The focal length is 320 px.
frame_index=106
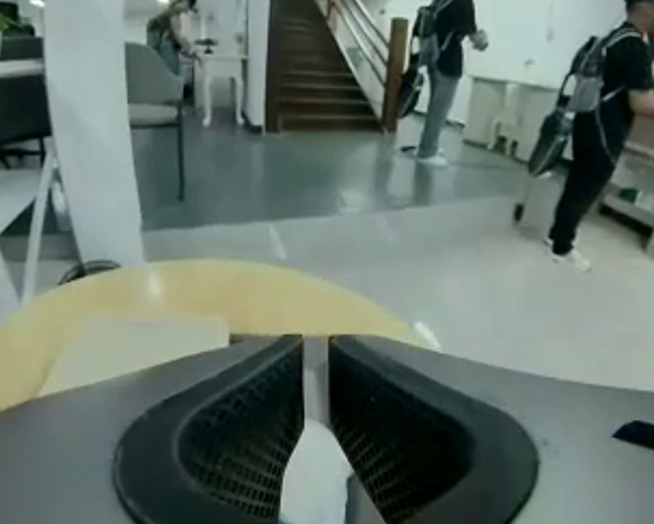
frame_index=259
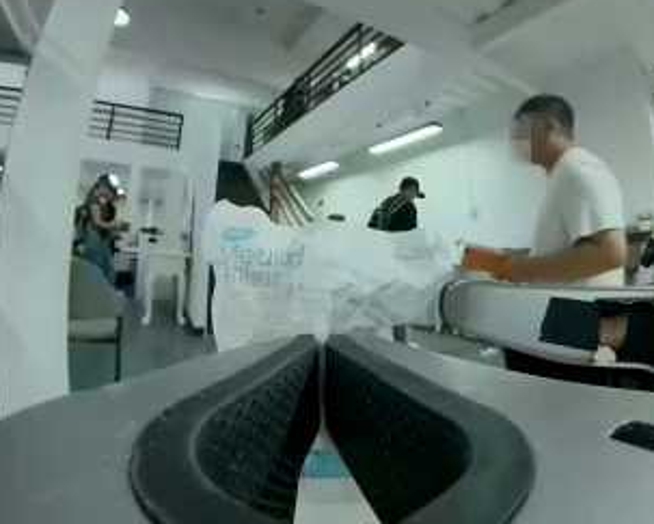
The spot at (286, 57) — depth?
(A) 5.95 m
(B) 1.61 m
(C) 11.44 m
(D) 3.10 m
(A) 5.95 m
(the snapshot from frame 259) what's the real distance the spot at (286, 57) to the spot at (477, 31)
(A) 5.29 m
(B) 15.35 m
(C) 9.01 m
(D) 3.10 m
(A) 5.29 m
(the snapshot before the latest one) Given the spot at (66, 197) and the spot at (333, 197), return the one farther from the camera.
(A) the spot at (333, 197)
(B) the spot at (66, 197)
(A) the spot at (333, 197)
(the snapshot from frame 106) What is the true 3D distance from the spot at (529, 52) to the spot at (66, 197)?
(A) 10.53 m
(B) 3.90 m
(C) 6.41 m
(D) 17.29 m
(B) 3.90 m
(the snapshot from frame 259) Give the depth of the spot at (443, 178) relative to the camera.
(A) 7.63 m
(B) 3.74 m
(B) 3.74 m
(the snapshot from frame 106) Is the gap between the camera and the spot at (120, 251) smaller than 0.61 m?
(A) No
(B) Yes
(A) No
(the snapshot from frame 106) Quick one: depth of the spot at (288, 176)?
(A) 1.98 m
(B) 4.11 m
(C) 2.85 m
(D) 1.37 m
(A) 1.98 m
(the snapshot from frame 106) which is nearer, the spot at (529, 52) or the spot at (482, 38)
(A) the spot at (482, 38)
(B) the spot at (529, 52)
(A) the spot at (482, 38)
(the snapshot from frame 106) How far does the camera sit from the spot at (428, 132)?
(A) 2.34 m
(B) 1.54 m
(A) 2.34 m
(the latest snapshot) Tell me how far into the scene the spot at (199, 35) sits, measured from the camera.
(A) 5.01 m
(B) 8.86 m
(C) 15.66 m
(A) 5.01 m
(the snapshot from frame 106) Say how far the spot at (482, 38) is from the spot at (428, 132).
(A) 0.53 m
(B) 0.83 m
(B) 0.83 m
